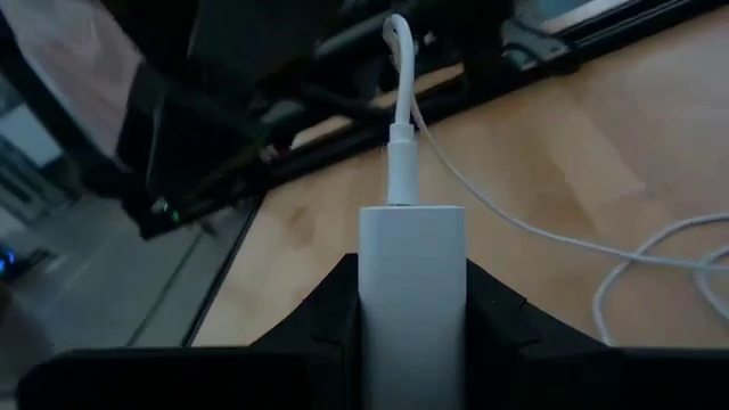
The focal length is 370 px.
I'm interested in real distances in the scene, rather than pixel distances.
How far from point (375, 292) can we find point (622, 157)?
299 millimetres

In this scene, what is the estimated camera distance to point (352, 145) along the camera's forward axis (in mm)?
535

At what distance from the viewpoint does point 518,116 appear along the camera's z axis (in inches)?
16.07

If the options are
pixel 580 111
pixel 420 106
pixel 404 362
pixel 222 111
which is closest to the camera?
pixel 404 362

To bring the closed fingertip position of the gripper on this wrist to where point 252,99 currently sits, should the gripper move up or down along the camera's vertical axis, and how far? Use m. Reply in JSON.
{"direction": "up", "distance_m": 0.071}

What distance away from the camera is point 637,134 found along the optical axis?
0.990 ft

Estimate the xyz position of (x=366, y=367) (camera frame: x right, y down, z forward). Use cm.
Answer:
(0.0, 3.4, 7.7)

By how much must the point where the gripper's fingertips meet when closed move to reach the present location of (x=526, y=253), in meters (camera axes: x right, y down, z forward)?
(0.106, 0.015, 0.157)

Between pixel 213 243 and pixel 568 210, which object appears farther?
pixel 213 243

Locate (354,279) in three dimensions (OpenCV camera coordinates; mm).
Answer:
(-3, 17, 86)

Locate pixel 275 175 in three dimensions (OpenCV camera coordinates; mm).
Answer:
(-145, -49, 578)

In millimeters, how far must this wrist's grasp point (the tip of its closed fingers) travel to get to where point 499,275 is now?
179

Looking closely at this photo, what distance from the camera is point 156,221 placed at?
2.148 ft

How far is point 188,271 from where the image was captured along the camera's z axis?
511 millimetres

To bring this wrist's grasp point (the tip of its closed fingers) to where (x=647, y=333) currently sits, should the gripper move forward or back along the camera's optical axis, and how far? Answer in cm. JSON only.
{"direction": "forward", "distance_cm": 8.2}

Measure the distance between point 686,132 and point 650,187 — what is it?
65 millimetres

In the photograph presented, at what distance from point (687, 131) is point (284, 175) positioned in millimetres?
481

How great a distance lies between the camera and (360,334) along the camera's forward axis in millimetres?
78

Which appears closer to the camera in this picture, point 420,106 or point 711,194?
point 711,194

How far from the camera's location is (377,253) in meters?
0.079

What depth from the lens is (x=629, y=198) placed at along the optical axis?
259 millimetres

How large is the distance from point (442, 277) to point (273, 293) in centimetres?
32.9

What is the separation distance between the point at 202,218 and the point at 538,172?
53.8 cm

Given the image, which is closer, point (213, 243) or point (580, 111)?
point (580, 111)

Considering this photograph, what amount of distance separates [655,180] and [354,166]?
338 mm

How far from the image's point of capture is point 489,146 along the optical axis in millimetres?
392

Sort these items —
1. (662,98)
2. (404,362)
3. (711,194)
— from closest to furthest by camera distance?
(404,362) → (711,194) → (662,98)
